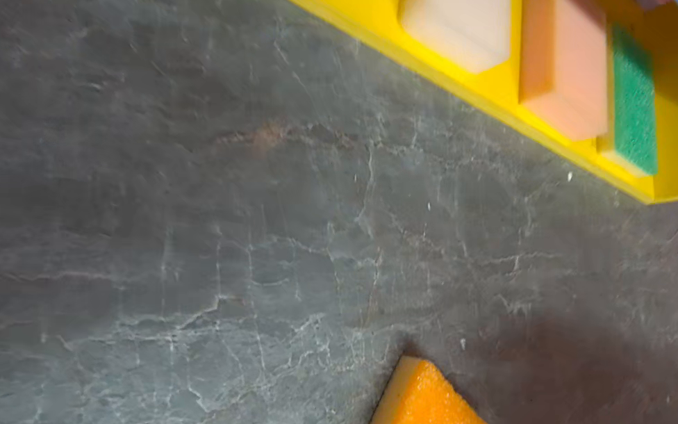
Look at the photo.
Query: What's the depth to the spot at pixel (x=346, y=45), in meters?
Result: The camera is 0.259 meters from the spot at pixel (x=346, y=45).
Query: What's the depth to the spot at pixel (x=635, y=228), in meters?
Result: The camera is 0.434 meters from the spot at pixel (x=635, y=228).
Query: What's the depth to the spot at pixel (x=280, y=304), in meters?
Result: The camera is 0.219 meters from the spot at pixel (x=280, y=304).
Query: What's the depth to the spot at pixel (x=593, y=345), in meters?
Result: The camera is 0.365 meters from the spot at pixel (x=593, y=345).
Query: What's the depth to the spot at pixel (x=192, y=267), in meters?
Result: The camera is 0.199 meters from the spot at pixel (x=192, y=267).
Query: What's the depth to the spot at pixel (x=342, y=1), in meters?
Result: The camera is 0.245 meters from the spot at pixel (x=342, y=1).
